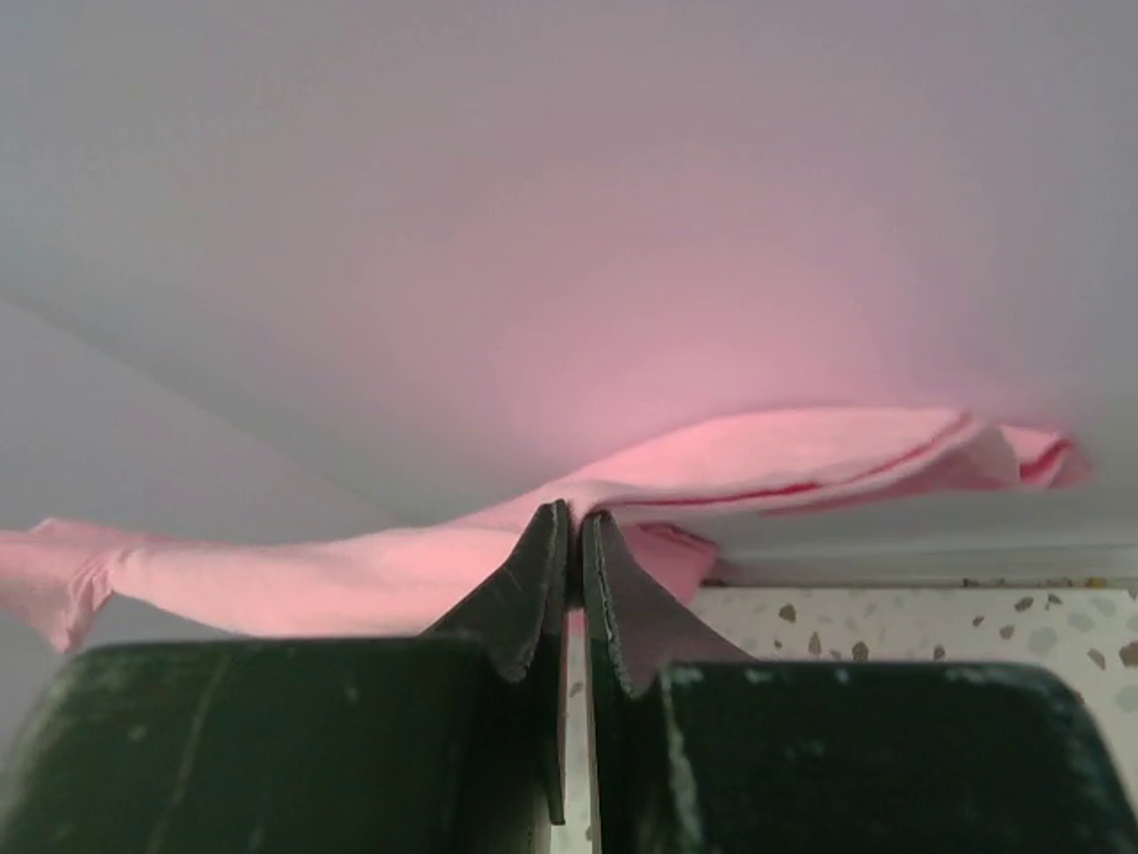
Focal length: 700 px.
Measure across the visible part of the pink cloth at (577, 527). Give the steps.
Physical span: about 64.9 cm
Edges: (14, 612), (1076, 453)
Span in the image = sqrt((1076 - 14)^2 + (612 - 453)^2) = 1074 px
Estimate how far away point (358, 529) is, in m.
0.930
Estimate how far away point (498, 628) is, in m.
0.082
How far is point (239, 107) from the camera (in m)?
0.367
